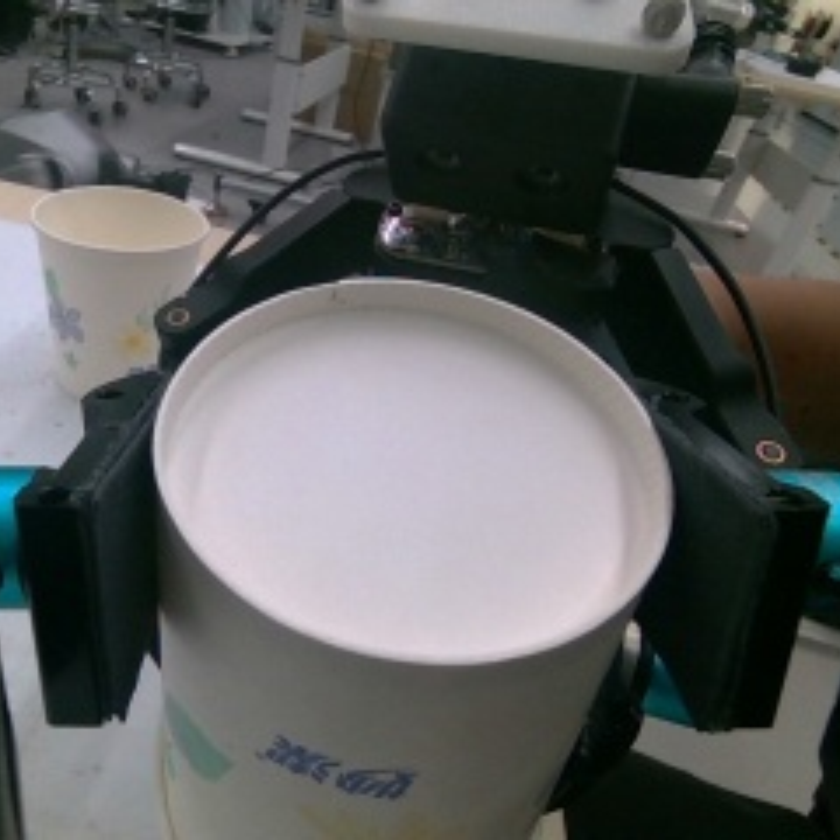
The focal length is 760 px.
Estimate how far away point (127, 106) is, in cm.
305.7
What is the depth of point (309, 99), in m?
2.665
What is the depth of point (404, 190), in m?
0.149
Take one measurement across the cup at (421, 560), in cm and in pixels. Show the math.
True size ≈ 4.7 cm
Opposite edges: (162, 560), (656, 560)
Size in pixels = 656 - 162 = 494 px
